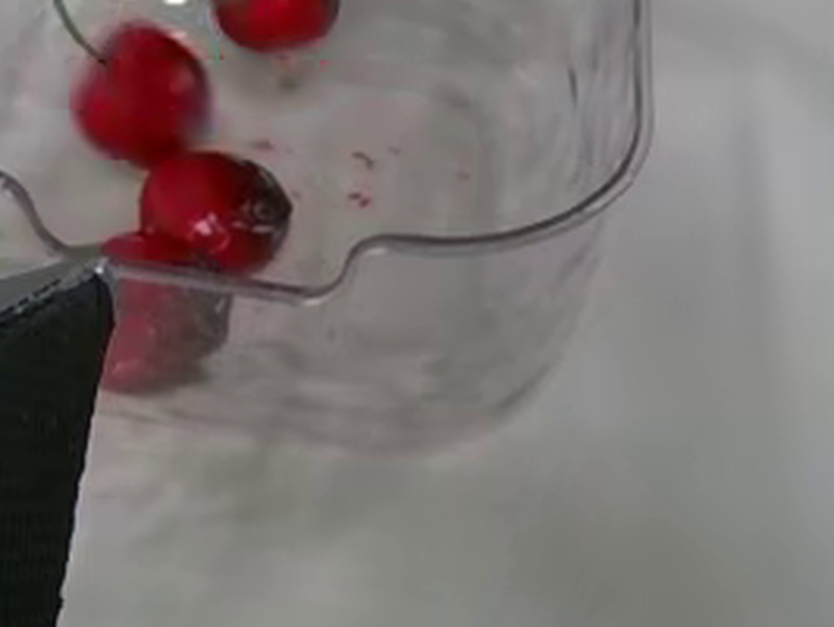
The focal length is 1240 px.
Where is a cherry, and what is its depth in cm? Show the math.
Position in the image: (139, 98)
Endpoints: (94, 144), (187, 51)
Apparent size = √((187 − 94)² + (144 − 51)²) = 132 px
True size ≈ 3.1 cm
Distance from the camera = focal length × true size / apparent size = 1240 × 3.1 / 132 = 29.1 cm
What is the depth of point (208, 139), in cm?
30.0
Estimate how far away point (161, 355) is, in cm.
24.4
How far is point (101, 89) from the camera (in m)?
0.29
